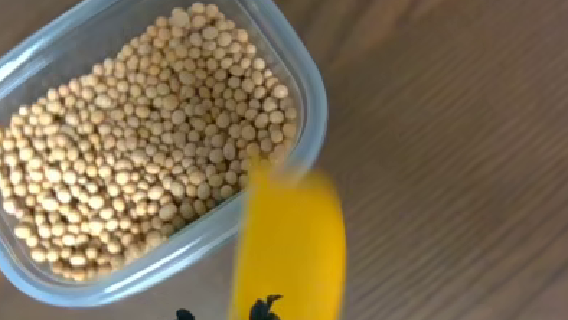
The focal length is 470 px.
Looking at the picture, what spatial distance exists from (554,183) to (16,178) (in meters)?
0.276

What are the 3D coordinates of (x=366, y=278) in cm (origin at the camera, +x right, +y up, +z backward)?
(4.4, -6.5, -26.0)

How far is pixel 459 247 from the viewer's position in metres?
0.265

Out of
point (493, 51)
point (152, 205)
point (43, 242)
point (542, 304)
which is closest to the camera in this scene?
point (43, 242)

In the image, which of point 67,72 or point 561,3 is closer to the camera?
point 67,72

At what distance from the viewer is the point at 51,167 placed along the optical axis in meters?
0.208

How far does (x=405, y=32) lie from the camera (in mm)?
283

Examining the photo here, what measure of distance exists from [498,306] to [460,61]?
0.134 metres

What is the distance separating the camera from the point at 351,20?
0.928 feet

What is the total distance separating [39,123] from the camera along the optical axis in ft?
0.691

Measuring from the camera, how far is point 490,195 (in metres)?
0.270

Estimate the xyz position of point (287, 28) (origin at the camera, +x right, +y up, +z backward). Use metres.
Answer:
(0.001, 0.054, -0.200)

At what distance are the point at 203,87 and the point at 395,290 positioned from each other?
0.486 feet

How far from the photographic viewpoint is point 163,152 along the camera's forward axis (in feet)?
0.730

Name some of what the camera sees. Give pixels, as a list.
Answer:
- yellow scoop [290,260]
- clear plastic container [7,260]

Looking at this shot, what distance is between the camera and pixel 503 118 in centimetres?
27.8

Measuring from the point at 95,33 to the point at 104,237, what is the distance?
9.4 centimetres

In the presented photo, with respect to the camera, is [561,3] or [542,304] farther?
[561,3]
